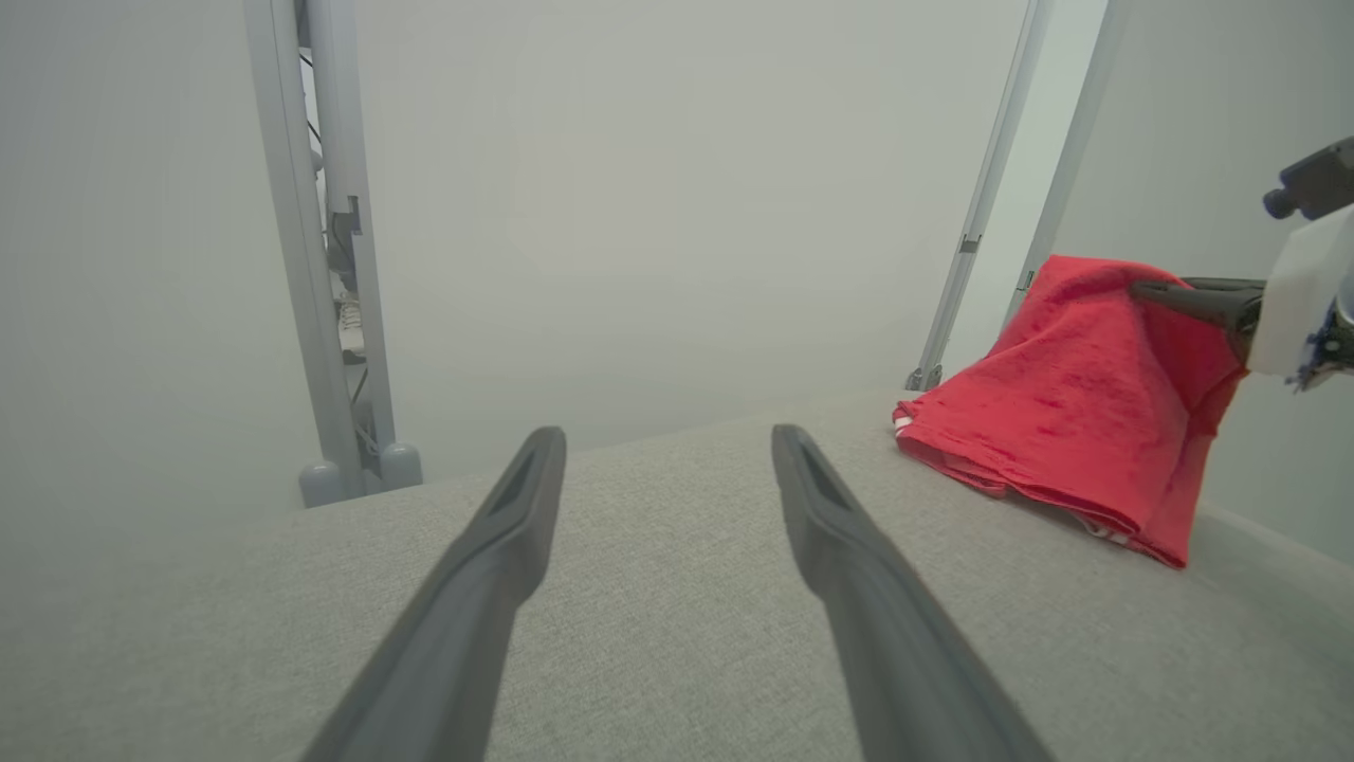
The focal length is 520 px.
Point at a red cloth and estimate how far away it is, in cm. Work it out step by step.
Pixel: (1074, 421)
Opposite edges: (1036, 498), (1128, 263)
Apparent size = √((1128 - 1036)² + (498 - 263)²) = 252 px
Real size ≈ 17.8 cm
Distance = focal length × real size / apparent size = 520 × 17.8 / 252 = 36.7 cm
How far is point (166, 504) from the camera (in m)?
0.466
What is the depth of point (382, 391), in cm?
54.7
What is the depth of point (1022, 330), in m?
0.401
